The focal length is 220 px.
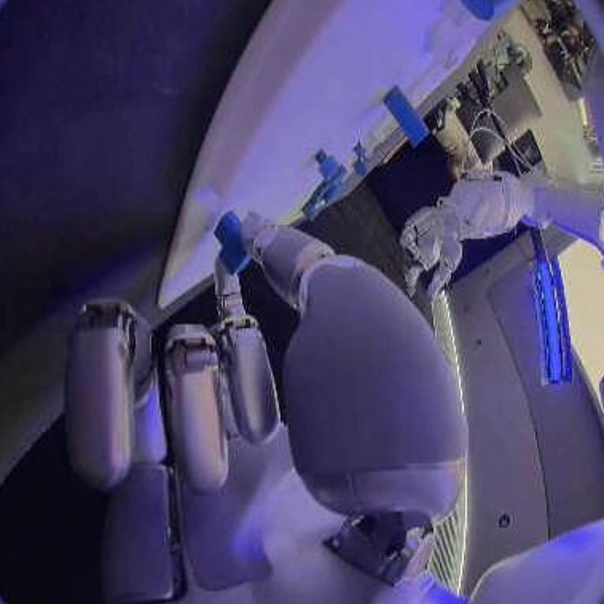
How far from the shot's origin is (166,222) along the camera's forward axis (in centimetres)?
9.4

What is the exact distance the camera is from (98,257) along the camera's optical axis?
0.066 meters

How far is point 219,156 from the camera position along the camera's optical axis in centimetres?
7.6

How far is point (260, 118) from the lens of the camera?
0.216 feet

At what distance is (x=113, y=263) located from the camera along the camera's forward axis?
78mm

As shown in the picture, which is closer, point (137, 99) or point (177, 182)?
point (137, 99)

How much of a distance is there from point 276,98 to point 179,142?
0.127ft

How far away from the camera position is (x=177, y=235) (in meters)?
0.102

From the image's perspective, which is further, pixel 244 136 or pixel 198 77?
pixel 244 136

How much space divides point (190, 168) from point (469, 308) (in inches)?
114.57

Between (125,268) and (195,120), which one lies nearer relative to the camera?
(195,120)

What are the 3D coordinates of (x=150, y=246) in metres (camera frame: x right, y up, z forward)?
(-0.081, 0.025, 0.096)

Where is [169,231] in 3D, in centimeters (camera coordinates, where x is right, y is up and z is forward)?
(-7.3, 3.2, 10.3)

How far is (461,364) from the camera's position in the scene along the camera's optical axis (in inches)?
67.35

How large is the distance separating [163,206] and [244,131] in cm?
4.9

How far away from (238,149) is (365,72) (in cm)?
7.2

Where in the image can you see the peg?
(231, 239)

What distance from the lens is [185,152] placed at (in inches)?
2.79
